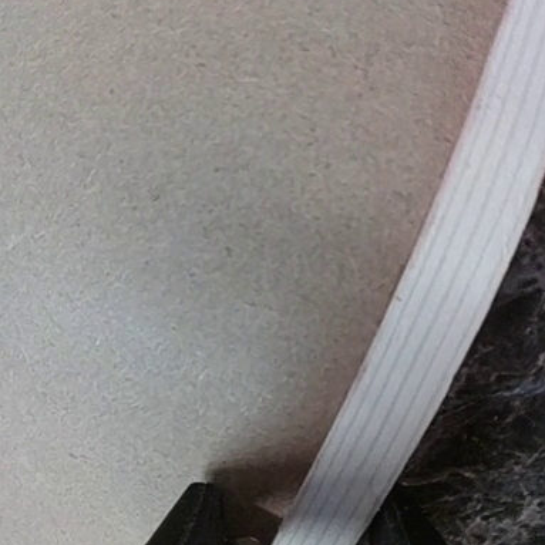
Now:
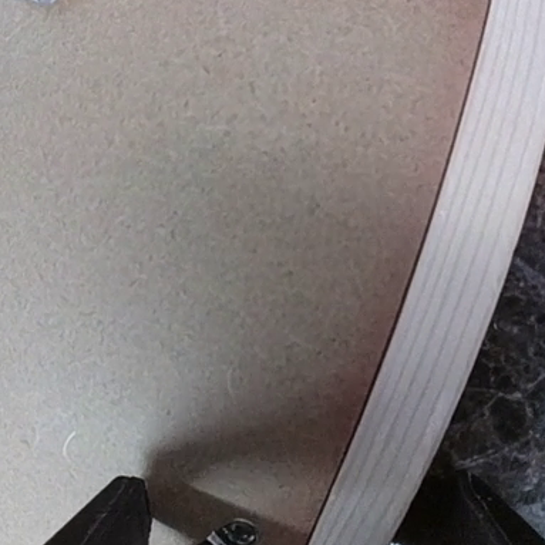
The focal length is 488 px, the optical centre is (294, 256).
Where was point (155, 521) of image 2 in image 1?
on the gripper
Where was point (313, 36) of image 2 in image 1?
out of view
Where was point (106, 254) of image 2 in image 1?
out of view
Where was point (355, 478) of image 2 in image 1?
moved
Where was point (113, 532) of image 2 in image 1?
on the gripper
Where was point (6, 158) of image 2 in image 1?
out of view
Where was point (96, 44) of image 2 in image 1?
out of view
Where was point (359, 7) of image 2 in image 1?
out of view
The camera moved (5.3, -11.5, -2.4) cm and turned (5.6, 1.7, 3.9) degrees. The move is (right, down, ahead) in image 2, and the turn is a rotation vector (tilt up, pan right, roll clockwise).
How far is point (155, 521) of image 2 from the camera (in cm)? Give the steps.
Match in image 1: it moves with the camera, so can't triangulate
Estimated depth ~ 9.6 cm
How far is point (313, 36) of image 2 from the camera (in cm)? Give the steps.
Match in image 1: out of view, so can't triangulate
Estimated depth ~ 9.1 cm
